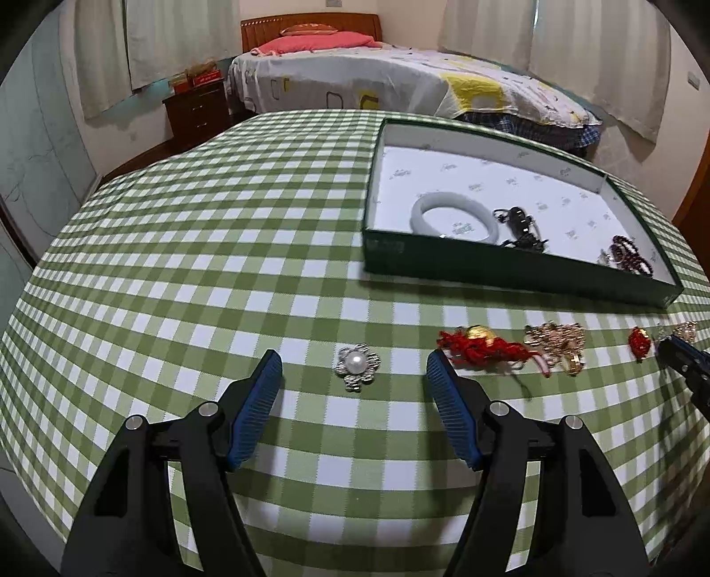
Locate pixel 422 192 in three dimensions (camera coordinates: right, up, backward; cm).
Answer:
(5.9, 8.2, -22.5)

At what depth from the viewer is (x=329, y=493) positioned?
0.092 metres

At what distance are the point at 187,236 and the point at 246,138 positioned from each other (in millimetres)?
252

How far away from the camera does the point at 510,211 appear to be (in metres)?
0.194

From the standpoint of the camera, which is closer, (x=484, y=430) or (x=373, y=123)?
(x=484, y=430)

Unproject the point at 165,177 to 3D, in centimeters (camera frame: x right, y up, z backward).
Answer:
(-25.1, 14.4, -27.6)

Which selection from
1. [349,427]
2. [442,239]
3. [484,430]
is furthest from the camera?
[442,239]

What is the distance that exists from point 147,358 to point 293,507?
0.120m

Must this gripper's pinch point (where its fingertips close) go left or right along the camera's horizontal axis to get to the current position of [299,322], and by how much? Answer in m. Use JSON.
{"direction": "left", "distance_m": 0.030}

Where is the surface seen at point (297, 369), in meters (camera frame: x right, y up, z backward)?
(-0.029, -0.041, -0.130)

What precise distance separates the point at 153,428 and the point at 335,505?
3.09 inches

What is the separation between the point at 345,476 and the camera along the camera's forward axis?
3.84 inches

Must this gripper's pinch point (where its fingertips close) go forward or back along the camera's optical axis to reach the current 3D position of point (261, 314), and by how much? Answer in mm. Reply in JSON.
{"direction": "forward", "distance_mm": 20}

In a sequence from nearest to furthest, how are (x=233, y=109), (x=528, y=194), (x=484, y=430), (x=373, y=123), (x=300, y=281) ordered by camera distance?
(x=484, y=430) < (x=300, y=281) < (x=528, y=194) < (x=373, y=123) < (x=233, y=109)

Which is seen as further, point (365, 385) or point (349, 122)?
point (349, 122)

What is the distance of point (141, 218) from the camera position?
8.71 inches

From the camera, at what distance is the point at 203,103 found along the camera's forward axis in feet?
4.520

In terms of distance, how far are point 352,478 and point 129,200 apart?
0.380 metres

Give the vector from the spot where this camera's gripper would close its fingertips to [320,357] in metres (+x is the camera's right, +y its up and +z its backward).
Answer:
(-0.017, -0.001, -0.004)

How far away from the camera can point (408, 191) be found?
0.226m

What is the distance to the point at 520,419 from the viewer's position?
6.7 centimetres

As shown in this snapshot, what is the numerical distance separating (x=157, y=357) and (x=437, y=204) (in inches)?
9.10

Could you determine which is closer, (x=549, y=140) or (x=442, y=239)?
(x=442, y=239)

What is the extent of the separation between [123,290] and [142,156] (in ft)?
7.825

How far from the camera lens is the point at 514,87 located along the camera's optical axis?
61.9 centimetres

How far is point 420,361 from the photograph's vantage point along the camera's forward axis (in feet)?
0.434

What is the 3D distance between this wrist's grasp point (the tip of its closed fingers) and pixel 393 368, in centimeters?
2.0
